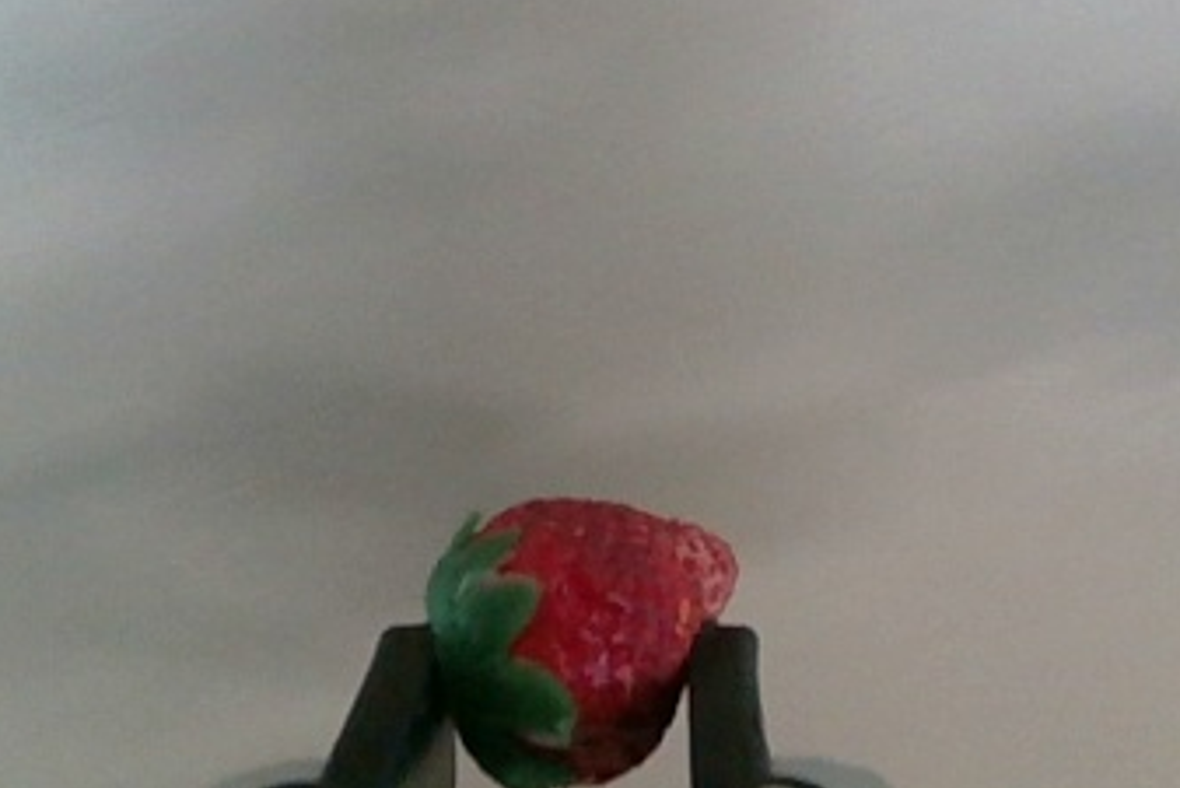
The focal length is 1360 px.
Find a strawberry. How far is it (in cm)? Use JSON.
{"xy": [572, 642], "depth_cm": 14.2}
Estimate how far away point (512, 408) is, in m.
0.25
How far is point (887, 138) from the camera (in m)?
0.23
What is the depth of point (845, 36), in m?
0.23
